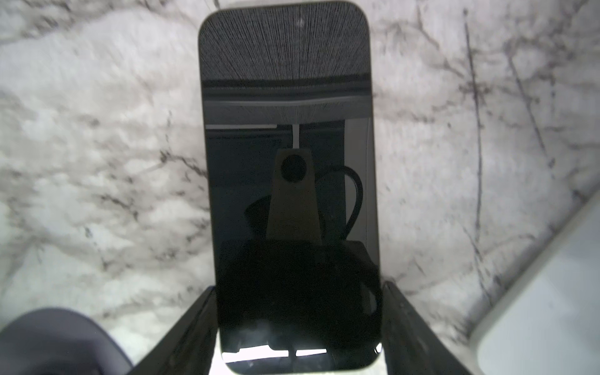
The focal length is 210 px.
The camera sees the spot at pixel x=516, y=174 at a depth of 9.7 centimetres.
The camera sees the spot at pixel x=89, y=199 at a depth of 9.8 centimetres.
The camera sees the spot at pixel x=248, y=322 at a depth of 9.2 centimetres.
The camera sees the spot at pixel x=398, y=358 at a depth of 7.9 centimetres.
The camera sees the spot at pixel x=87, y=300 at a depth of 9.9 centimetres.
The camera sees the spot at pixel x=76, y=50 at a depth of 9.7 centimetres.
